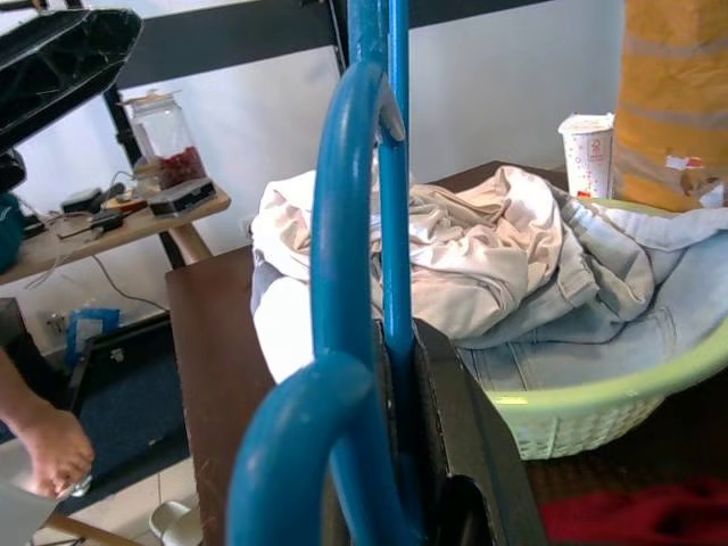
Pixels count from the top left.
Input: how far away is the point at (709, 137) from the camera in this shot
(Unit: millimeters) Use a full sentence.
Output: From where the picture was taken, the point at (709, 137) is about 295 millimetres away.
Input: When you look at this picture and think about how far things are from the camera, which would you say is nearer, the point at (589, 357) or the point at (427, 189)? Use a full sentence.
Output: The nearer to the camera, of the point at (589, 357) and the point at (427, 189), is the point at (589, 357).
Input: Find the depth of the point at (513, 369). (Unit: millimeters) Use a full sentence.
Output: The distance from the camera to the point at (513, 369) is 345 millimetres.
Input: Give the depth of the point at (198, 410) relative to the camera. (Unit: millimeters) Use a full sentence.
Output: Relative to the camera, the point at (198, 410) sits at a depth of 431 millimetres.
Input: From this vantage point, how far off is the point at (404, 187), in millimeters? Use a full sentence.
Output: Along the camera's viewing axis, the point at (404, 187) is 92 millimetres out.
